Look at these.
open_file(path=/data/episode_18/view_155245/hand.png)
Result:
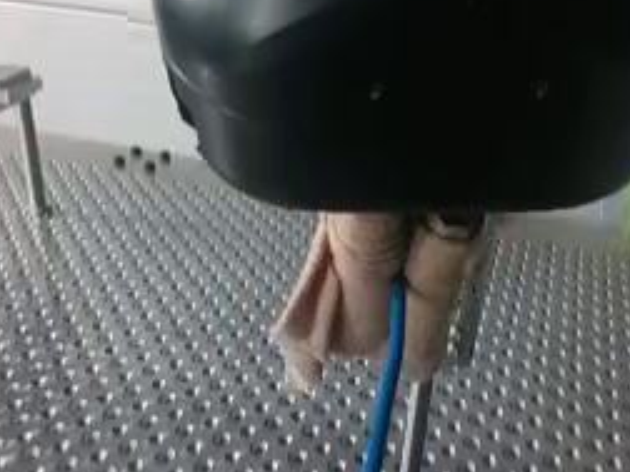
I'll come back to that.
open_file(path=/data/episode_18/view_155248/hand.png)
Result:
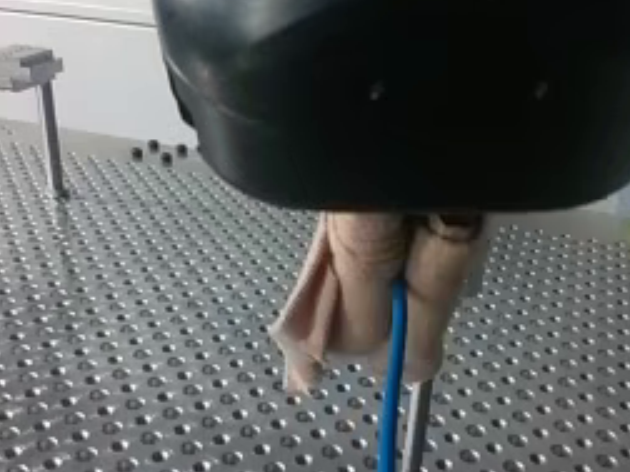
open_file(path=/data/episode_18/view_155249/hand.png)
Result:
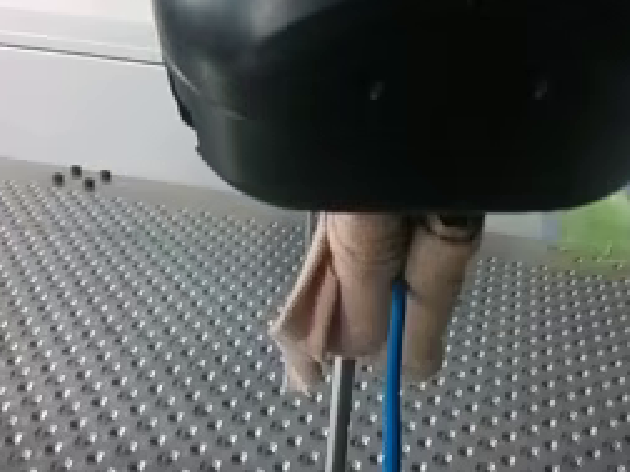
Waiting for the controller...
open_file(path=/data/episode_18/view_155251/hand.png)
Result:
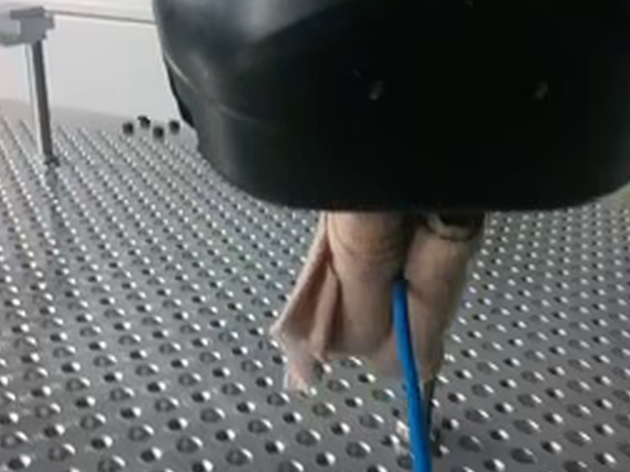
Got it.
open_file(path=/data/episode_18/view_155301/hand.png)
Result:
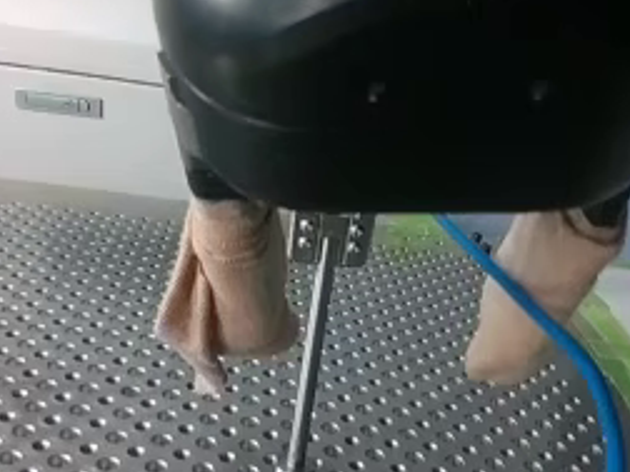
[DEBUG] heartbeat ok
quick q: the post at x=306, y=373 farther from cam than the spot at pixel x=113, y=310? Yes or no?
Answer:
no
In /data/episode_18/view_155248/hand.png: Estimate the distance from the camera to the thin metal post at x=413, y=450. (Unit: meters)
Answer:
0.297 m
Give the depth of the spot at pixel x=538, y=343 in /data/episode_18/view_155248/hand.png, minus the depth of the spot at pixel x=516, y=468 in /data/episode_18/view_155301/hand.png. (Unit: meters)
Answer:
0.071 m
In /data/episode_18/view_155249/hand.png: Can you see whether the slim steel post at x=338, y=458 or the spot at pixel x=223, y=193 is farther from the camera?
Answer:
the spot at pixel x=223, y=193
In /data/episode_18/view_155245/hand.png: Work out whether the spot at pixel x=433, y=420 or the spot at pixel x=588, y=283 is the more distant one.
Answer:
the spot at pixel x=588, y=283
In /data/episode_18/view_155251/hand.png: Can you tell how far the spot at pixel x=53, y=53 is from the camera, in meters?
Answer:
1.236 m
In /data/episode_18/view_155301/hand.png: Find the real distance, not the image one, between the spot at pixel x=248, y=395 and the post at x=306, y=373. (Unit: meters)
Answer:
0.089 m
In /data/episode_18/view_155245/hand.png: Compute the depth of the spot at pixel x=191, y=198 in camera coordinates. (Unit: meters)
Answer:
0.640 m
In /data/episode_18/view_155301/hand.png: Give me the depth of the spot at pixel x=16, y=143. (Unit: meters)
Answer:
1.105 m
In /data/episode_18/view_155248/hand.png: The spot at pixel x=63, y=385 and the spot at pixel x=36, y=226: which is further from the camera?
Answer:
the spot at pixel x=36, y=226
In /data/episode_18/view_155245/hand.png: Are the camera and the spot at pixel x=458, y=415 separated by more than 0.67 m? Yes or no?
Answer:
no
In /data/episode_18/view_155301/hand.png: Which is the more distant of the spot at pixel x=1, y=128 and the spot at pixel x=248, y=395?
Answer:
the spot at pixel x=1, y=128
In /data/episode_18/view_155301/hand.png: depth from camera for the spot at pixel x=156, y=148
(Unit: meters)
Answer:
1.118 m
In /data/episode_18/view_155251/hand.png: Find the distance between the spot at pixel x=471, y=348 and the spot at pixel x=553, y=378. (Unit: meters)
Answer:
0.041 m
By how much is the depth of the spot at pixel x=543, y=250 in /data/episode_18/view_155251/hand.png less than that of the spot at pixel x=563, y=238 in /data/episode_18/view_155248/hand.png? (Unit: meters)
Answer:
0.099 m
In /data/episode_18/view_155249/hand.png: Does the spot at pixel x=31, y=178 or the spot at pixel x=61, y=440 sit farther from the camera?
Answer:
the spot at pixel x=31, y=178
